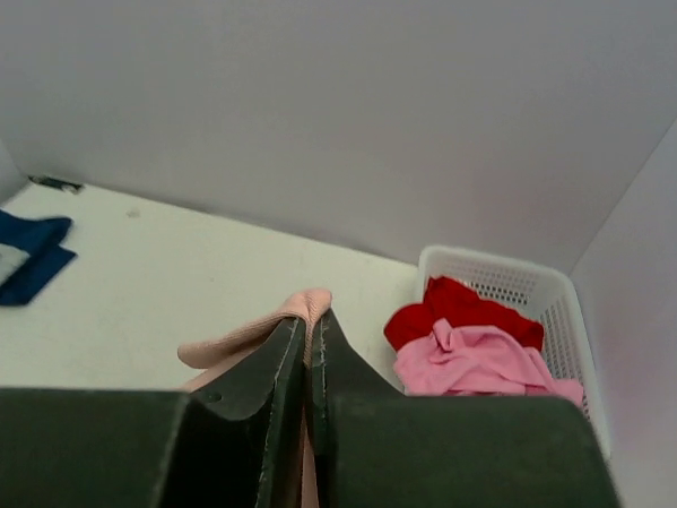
**Question:** How far back from the lens is the spot at (346, 260), in mm?
**Answer:** The distance between the lens and the spot at (346, 260) is 891 mm.

**Question:** How far do you reckon the spot at (181, 237) is from the spot at (346, 260), in mm?
**Answer:** The segment joining the spot at (181, 237) and the spot at (346, 260) has a length of 340 mm.

**Question:** Estimate, in the real 3D scene, the distance from the spot at (225, 308) to the spot at (207, 131). Use mm.
**Answer:** Going straight from the spot at (225, 308) to the spot at (207, 131) covers 328 mm.

**Question:** Which has the larger depth value, the spot at (495, 84) or the spot at (181, 237)?
**Answer:** When the spot at (495, 84) and the spot at (181, 237) are compared by camera distance, the farther is the spot at (181, 237).

**Question:** How far does the spot at (347, 284) lie from the point of view of this shot, in mm?
**Answer:** From the viewpoint of this photo, the spot at (347, 284) is 847 mm away.

**Question:** Which one is more in the foreground, the spot at (225, 308) or the spot at (411, 75)?
**Answer:** Comparing the spot at (225, 308) and the spot at (411, 75), the smaller distance from the camera belongs to the spot at (411, 75).

**Question:** Using depth, how far is the spot at (495, 84) from the spot at (347, 284), in mm?
**Answer:** Measured point to point, the spot at (495, 84) and the spot at (347, 284) are 420 mm apart.

**Question:** distance from camera to the spot at (207, 131), in mm?
**Answer:** The estimated depth of the spot at (207, 131) from the camera is 822 mm.

